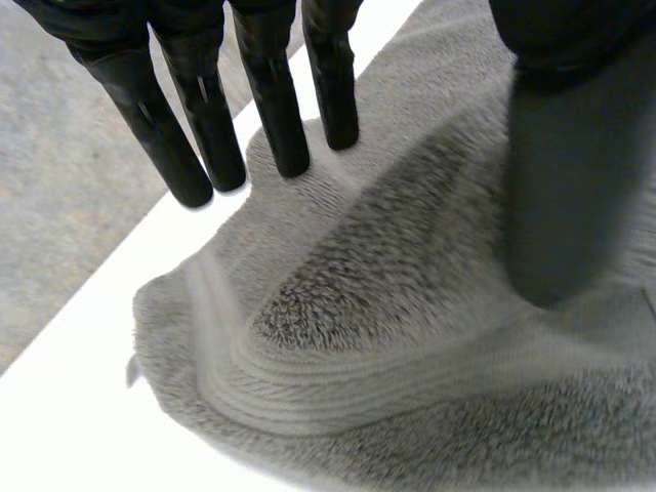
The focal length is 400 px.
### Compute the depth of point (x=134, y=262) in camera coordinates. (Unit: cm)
Somewhere near 49.4 centimetres.

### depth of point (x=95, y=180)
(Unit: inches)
Roughly 21.3 inches.

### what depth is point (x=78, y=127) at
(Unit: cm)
Its depth is about 51.6 centimetres.

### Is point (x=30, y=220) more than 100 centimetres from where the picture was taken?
nope

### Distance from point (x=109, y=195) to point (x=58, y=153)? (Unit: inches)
Roughly 3.0 inches in a straight line.

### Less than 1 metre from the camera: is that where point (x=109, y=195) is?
yep

